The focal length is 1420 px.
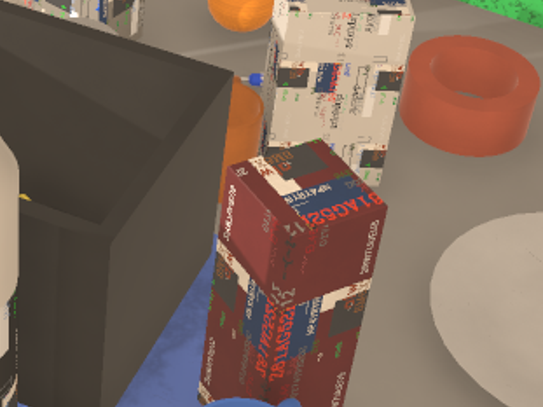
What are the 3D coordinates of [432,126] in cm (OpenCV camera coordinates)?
(13.6, -6.5, 122.2)

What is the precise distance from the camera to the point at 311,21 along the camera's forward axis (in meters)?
1.068

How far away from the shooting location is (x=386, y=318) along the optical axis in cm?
106.3

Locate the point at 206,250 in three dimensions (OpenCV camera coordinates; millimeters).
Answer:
(-49, 36, 1073)

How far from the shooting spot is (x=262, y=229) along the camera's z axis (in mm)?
827

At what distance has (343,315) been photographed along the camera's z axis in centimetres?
87.7

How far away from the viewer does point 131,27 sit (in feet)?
4.213

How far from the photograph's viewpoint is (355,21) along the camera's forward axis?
3.517 ft

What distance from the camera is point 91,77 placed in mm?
1013

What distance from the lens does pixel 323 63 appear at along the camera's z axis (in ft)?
3.590

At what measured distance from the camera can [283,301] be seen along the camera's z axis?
0.833 meters
